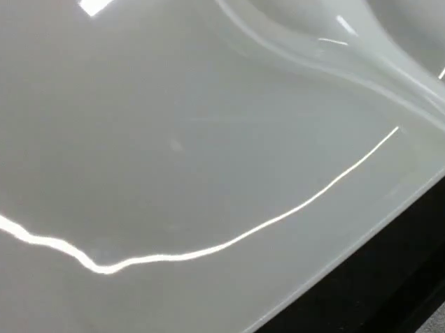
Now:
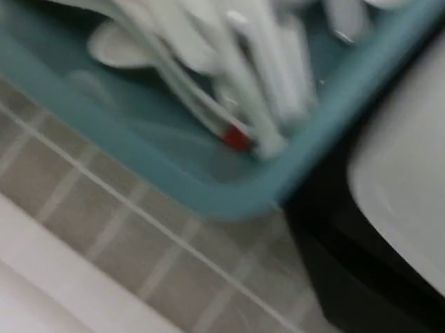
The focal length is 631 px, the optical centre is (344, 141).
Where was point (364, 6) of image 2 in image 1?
out of view
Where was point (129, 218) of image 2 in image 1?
out of view
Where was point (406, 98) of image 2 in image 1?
out of view
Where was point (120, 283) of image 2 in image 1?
out of view
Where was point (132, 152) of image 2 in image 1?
out of view
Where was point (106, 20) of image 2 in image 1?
out of view
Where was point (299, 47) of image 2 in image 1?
out of view
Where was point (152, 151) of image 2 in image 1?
out of view
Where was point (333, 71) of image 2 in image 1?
out of view
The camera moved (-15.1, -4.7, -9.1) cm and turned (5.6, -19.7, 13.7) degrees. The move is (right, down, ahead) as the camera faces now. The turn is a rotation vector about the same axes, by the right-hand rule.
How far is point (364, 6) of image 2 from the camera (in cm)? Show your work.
In image 1: out of view, so can't triangulate
Estimated depth ≈ 32.0 cm
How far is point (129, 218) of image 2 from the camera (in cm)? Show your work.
In image 1: out of view, so can't triangulate
Estimated depth ≈ 35.4 cm
